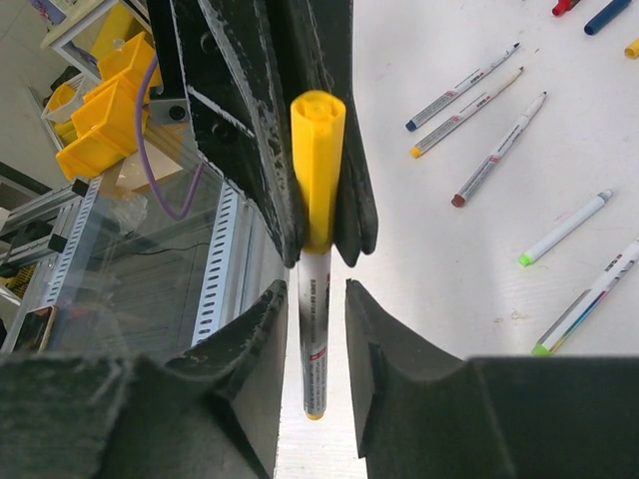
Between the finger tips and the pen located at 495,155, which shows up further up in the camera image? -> the pen located at 495,155
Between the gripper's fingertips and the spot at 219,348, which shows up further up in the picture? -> the gripper's fingertips
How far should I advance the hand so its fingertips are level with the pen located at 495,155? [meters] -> 0.192
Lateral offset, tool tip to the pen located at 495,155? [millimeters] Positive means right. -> +153
